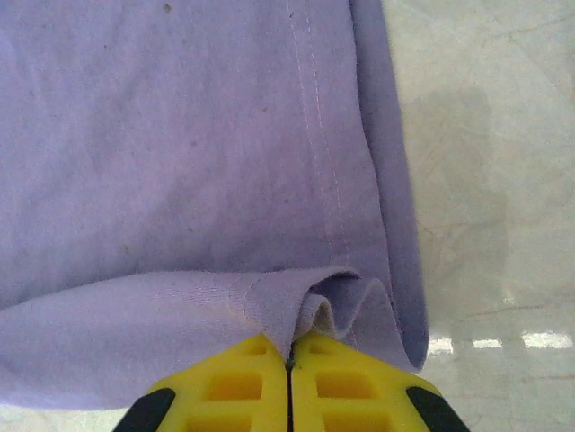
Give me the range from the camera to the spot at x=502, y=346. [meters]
0.122
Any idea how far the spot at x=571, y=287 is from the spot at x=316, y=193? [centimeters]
8.7
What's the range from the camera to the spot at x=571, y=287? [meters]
0.110
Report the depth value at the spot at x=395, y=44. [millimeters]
113
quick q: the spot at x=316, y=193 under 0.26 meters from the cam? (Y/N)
Y
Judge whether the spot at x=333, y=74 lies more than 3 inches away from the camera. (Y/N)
Y
